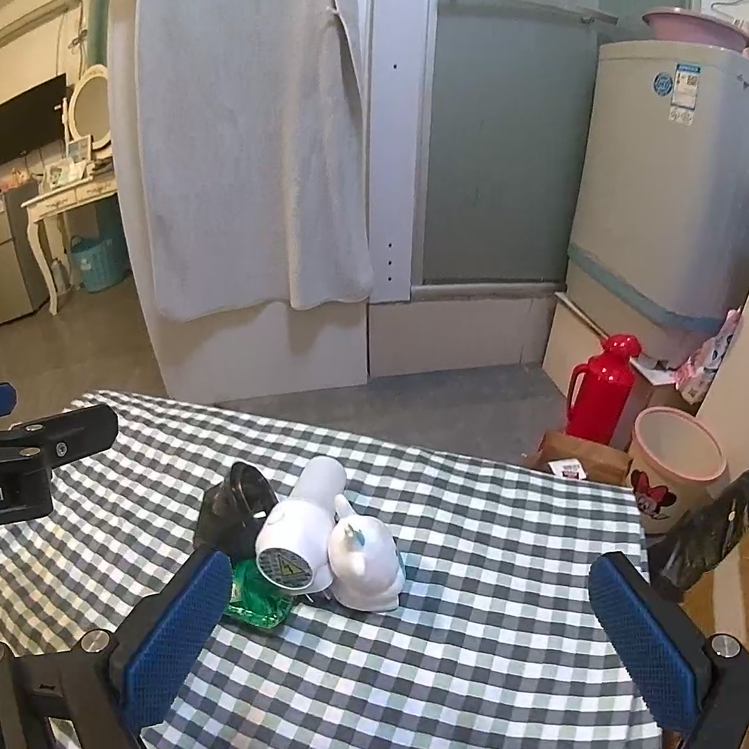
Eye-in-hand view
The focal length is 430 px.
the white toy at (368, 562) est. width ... 0.04 m
